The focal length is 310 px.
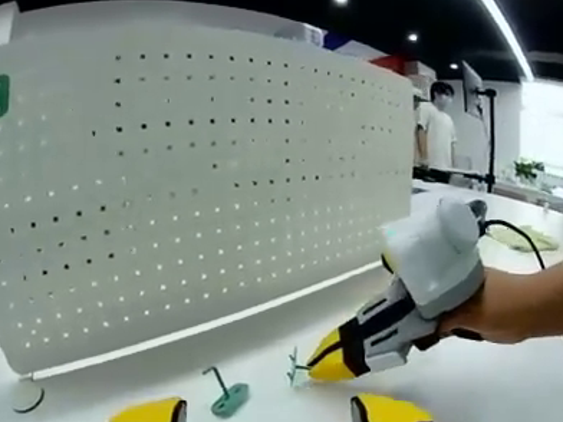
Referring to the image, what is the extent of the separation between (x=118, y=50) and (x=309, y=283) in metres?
0.408

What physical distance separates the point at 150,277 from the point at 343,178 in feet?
1.026

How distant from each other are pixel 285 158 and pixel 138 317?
26.7 centimetres

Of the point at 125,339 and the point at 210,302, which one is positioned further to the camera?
the point at 210,302

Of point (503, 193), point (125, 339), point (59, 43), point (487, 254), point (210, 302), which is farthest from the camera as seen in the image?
point (503, 193)

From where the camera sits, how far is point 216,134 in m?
0.330

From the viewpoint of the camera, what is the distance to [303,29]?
8.682 ft

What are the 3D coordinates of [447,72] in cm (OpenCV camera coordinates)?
(310.0, -271.8, 468.2)

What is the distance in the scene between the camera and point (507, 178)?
8.691 ft

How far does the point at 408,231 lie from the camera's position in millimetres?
208

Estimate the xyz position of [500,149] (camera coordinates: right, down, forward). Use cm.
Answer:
(389.7, -125.5, 433.3)

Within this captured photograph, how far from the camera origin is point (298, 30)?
2.678 meters

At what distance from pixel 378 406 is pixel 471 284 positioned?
0.485 feet

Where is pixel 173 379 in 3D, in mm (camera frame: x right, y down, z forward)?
(-114, 174, 267)

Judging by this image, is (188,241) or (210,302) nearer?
(188,241)

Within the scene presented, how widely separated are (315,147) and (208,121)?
0.159 m

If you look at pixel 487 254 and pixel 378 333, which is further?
pixel 487 254

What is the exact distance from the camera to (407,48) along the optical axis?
411.1 cm

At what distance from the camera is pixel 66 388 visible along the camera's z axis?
0.746ft

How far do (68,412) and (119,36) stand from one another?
387 mm

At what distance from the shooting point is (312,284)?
46.5 cm

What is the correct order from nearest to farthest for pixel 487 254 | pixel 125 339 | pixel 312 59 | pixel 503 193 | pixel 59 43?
1. pixel 59 43
2. pixel 125 339
3. pixel 312 59
4. pixel 487 254
5. pixel 503 193

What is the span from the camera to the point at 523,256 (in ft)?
1.962
